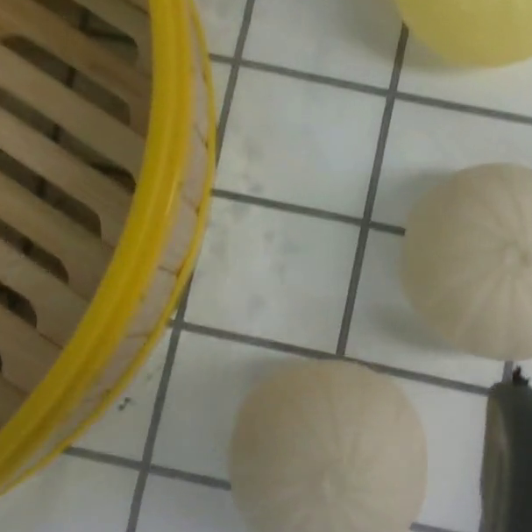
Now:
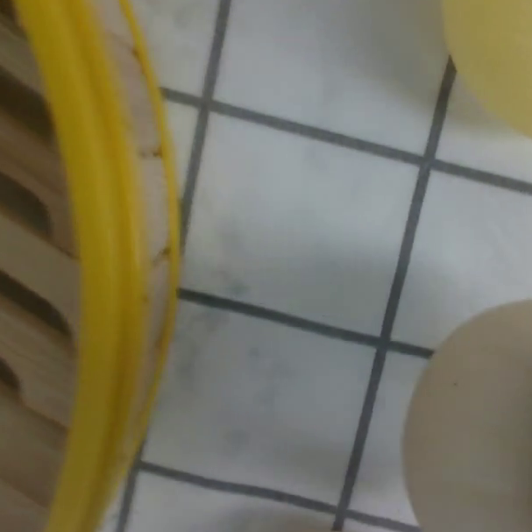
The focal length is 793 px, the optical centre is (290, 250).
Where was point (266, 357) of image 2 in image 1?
[281, 238]
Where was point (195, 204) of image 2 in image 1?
[229, 129]
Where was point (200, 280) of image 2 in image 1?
[229, 182]
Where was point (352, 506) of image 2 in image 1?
[348, 345]
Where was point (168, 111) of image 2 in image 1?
[211, 65]
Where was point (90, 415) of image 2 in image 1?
[149, 171]
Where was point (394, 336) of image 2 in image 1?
[374, 218]
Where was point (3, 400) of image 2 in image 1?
[87, 235]
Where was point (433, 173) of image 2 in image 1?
[396, 100]
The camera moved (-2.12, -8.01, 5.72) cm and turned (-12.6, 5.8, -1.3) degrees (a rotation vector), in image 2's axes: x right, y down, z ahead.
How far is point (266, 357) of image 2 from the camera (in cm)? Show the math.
Same point in image 1: (281, 238)
Lens distortion: small
Without the rotation = (281, 238) rotated by (12.6, -5.8, 1.3) degrees = (201, 58)
Shift in y = 58 - 357 = -299 px
Pixels from centre = 58 - 250 = -192 px
Depth = (focal length × move down - pixels from centre × move ahead) / shift = (793 × (-8.01) - (-192) × 5.72) / (-299) = (-6351.93 - (-1098.24)) / (-299) = -5253.69 / (-299) = 17.6 cm
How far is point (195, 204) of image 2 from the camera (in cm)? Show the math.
Same point in image 1: (229, 129)
Lens distortion: small
Without the rotation = (229, 129) rotated by (12.6, -5.8, 1.3) degrees = (146, -64)
Shift in y = -64 - 204 = -268 px
Pixels from centre = -64 - 250 = -314 px
Depth = (focal length × move down - pixels from centre × move ahead) / shift = (793 × (-8.01) - (-314) × 5.72) / (-268) = (-6351.93 - (-1796.08)) / (-268) = -4555.85 / (-268) = 17.0 cm
